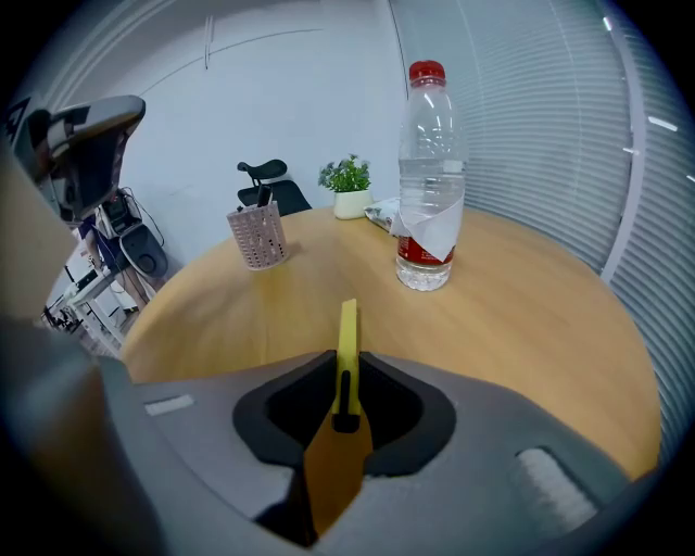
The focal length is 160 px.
Camera distance of point (x=437, y=190), in m? I'd estimate 0.121 m.
Give the depth of the yellow utility knife at (x=345, y=346) relative to the camera. Use m. Around 0.112 m.
Quick one: depth of point (x=418, y=255), in m? It's 0.157 m away.
Hey, which is nearer the camera, point (x=365, y=269) or point (x=481, y=218)? Point (x=365, y=269), I think.
From where this photo was taken, how far away is point (x=303, y=283), in m? Point (x=303, y=283) sits about 0.208 m away.
Give me the direct distance from point (x=197, y=285) to the yellow utility knife at (x=345, y=346). Use m. My estimate is 0.296 m.
